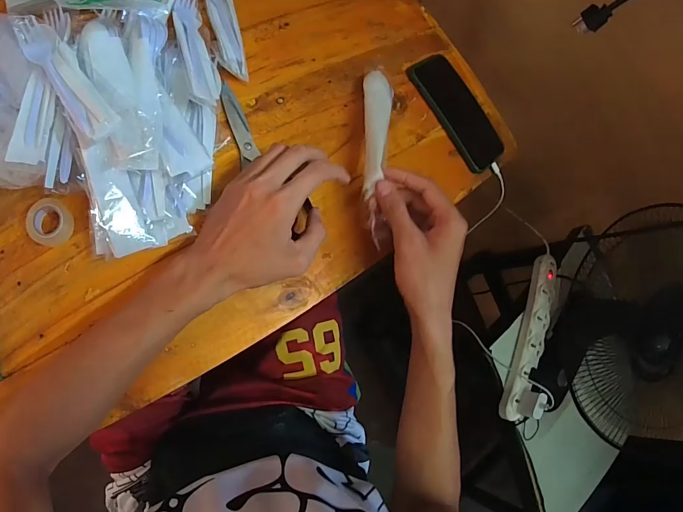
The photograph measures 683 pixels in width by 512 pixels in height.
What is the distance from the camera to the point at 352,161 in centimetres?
43.2

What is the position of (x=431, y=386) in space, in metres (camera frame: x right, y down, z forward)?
(0.092, 0.125, 0.375)

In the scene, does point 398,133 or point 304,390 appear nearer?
point 398,133

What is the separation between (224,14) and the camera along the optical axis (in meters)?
0.378

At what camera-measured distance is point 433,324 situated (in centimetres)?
36.4

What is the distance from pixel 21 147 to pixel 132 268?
15.0 cm

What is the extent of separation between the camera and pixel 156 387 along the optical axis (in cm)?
32.8

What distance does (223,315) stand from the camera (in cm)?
36.0

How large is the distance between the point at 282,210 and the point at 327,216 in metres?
0.102

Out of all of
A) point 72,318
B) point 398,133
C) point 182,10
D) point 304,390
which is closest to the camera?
point 72,318

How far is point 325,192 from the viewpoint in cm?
41.0

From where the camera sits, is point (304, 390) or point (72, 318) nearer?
point (72, 318)

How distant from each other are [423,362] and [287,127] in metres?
0.273

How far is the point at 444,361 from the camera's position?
373 mm

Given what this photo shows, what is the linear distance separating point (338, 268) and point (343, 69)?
0.233 meters

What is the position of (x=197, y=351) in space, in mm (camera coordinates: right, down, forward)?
(-129, 89, 347)

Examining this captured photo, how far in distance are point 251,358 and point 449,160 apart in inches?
14.43

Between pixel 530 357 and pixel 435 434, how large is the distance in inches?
14.12

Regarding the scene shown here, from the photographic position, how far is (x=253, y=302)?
37.2cm

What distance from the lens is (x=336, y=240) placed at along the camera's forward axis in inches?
16.25

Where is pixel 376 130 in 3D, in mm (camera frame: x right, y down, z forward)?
(40, -127, 403)

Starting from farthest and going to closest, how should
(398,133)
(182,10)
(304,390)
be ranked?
1. (304,390)
2. (398,133)
3. (182,10)
